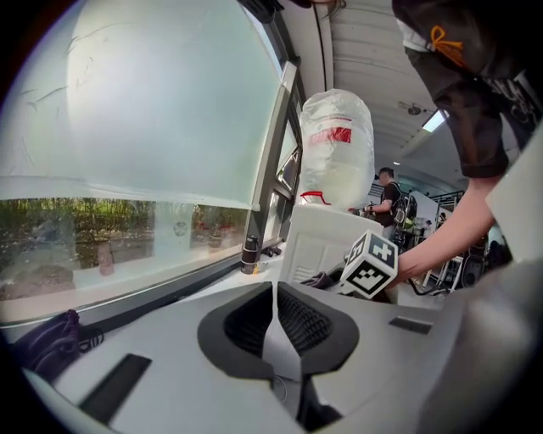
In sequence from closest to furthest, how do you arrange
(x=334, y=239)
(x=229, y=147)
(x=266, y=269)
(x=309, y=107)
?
(x=334, y=239)
(x=309, y=107)
(x=229, y=147)
(x=266, y=269)

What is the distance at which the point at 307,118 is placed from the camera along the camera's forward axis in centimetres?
43.8

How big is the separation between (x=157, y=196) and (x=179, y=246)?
0.30 m

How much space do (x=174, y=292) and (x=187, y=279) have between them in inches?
4.02

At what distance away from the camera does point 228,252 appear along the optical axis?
35.71 inches

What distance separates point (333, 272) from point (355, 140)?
0.42 m

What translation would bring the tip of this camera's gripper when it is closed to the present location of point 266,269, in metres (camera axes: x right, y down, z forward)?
(-0.058, 0.317, 0.793)

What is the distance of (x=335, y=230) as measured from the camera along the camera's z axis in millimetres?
340

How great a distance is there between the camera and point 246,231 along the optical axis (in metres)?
1.00

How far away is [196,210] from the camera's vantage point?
60.8cm

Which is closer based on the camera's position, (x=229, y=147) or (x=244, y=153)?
(x=229, y=147)

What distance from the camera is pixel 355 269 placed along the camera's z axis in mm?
166

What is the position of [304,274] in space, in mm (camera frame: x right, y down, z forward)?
(93, 170, 369)

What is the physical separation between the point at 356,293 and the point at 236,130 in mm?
854

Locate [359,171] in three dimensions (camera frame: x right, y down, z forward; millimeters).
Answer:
(278, -154, 357)

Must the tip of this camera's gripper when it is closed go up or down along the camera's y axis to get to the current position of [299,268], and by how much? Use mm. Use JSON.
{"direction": "down", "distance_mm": 98}

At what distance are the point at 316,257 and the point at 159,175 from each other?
57.9cm

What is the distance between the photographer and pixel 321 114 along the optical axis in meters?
0.39

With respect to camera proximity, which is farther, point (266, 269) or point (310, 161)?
point (266, 269)

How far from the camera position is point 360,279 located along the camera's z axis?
0.540 feet

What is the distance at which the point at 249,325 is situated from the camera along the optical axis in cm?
7.1

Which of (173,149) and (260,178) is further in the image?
(260,178)

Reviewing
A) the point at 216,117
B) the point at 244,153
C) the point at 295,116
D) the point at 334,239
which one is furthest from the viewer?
the point at 295,116

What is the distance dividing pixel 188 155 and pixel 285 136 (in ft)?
4.08

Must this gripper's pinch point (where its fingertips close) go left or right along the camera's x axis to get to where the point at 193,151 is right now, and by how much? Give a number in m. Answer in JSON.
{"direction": "left", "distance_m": 0.335}

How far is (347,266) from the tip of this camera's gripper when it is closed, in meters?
0.15

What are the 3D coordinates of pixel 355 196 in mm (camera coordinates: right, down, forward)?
(273, -76, 380)
